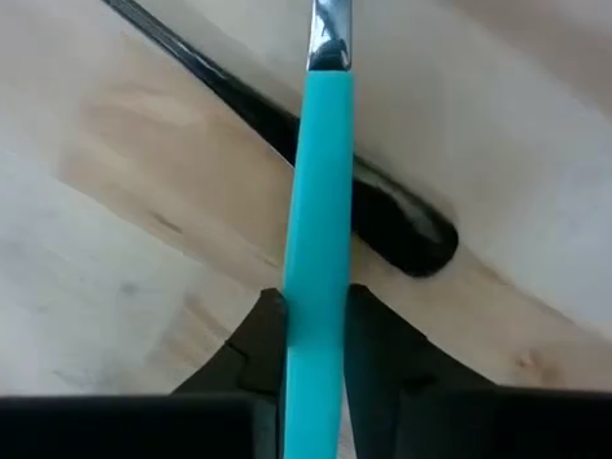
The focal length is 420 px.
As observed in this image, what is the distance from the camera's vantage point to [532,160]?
0.11 metres

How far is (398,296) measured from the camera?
121 millimetres

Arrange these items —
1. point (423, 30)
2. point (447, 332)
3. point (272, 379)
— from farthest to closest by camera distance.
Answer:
1. point (447, 332)
2. point (423, 30)
3. point (272, 379)

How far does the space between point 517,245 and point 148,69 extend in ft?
0.35

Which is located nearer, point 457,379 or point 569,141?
point 457,379

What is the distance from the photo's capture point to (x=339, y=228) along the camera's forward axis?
0.10 meters

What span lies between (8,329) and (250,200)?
8.9 centimetres

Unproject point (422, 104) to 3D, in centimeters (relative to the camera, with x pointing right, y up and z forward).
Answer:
(2.8, 3.1, 10.7)

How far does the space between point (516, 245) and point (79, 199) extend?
12.1cm

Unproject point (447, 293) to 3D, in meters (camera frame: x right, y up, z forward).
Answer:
(0.039, -0.018, 0.121)

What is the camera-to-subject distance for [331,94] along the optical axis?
9.0 cm

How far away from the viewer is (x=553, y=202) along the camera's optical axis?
114 millimetres

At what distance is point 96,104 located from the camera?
10.6 centimetres

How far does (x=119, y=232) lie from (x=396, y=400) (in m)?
0.09

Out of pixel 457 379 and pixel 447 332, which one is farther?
pixel 447 332

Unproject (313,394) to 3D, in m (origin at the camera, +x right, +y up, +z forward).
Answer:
(0.001, -0.039, 0.099)

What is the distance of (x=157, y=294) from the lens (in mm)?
121

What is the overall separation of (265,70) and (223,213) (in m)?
0.04

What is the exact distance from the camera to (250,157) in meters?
0.11

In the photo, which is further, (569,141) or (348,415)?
(348,415)

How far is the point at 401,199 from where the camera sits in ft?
0.37

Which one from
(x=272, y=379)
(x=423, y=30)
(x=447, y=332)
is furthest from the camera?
(x=447, y=332)

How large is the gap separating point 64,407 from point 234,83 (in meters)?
0.09
